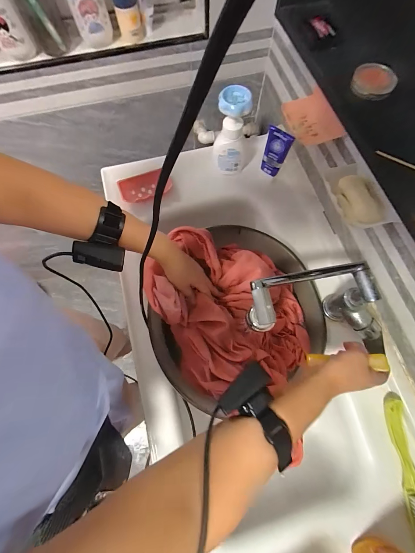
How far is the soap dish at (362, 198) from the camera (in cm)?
43.1
